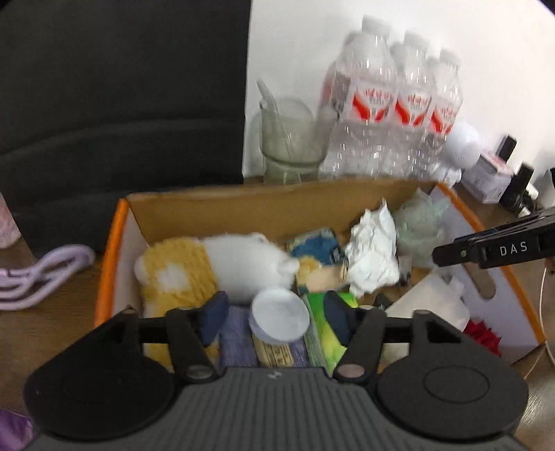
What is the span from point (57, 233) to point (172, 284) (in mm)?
162

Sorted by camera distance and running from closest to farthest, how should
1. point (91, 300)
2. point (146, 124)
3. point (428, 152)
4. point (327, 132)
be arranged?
point (146, 124)
point (91, 300)
point (327, 132)
point (428, 152)

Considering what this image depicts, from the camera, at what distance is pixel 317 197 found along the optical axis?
0.754 ft

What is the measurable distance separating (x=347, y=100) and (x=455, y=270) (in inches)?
8.72

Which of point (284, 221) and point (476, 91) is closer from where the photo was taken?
point (284, 221)

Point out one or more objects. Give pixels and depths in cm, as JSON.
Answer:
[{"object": "black bag", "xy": [121, 87], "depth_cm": 13.5}, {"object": "white cap", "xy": [280, 320], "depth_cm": 16.8}, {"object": "blue-and-yellow small toy", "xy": [319, 264], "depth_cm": 22.4}, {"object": "purple packet", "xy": [236, 340], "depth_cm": 15.6}, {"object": "green packet", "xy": [323, 333], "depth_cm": 16.8}, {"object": "yellow-and-white plush toy", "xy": [208, 264], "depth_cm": 17.2}]

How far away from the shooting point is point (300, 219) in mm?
239

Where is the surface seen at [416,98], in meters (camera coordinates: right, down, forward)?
(0.167, -0.162, 0.248)

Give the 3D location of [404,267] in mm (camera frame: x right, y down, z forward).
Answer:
(128, 35, 238)

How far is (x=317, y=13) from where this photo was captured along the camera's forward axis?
0.202 meters

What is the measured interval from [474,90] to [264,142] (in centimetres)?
37.0

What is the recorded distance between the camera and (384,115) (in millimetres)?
256

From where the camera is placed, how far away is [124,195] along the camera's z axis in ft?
0.641

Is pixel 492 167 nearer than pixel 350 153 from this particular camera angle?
No

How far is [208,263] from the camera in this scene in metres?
0.173

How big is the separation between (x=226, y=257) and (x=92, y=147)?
0.139 meters

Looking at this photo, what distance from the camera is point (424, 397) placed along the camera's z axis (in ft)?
0.144

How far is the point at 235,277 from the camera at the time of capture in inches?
6.93
